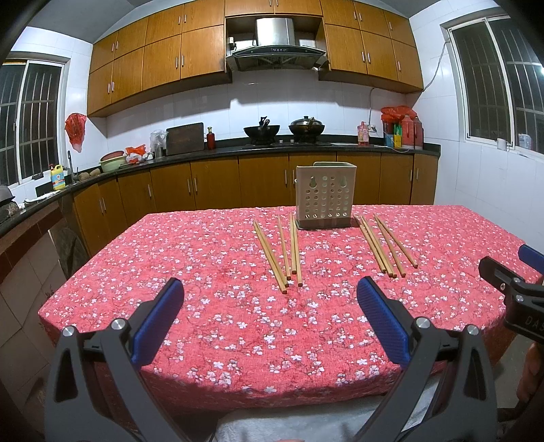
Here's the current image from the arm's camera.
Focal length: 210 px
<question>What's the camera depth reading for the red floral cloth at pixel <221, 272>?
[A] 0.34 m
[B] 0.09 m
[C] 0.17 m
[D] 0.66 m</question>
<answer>A</answer>
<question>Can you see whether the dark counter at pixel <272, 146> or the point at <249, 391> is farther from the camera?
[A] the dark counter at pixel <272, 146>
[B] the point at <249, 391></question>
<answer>A</answer>
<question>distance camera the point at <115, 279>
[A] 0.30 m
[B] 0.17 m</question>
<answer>A</answer>
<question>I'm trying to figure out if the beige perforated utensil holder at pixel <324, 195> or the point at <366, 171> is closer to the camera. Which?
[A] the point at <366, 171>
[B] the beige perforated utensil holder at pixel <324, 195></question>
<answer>B</answer>
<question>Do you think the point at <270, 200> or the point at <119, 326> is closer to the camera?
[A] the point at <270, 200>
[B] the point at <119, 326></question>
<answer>B</answer>
